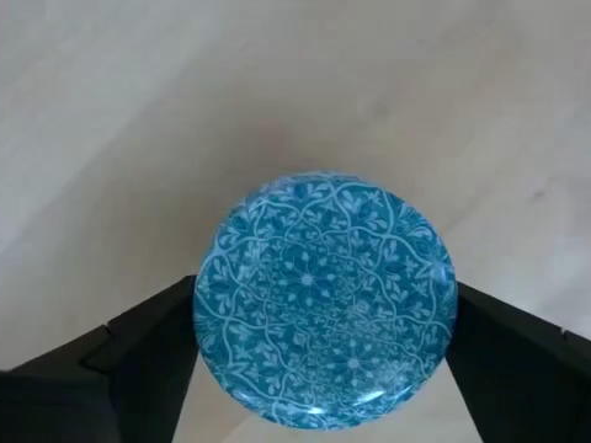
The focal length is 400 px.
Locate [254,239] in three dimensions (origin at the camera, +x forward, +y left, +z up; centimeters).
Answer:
(8.6, 0.9, -0.4)

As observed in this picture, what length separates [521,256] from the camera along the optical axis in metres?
0.13

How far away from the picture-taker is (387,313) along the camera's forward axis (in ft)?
0.29

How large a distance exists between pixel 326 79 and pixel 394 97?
0.02 metres

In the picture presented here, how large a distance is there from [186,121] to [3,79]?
4.9 centimetres

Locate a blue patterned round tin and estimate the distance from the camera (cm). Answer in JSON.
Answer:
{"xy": [326, 302], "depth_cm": 8.7}

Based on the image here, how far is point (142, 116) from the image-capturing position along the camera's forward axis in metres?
0.11

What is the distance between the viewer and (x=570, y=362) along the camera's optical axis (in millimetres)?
64

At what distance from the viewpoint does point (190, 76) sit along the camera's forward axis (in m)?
0.11

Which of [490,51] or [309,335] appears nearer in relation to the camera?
[309,335]

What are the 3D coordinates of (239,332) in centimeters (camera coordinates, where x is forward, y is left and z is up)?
(8.7, 1.2, -2.4)

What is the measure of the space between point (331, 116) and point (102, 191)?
0.07m

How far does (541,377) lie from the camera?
0.225ft

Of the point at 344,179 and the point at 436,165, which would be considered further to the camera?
the point at 436,165

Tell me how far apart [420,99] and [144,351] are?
3.91 inches

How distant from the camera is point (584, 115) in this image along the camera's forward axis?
0.12m

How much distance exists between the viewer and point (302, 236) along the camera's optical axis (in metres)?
0.09
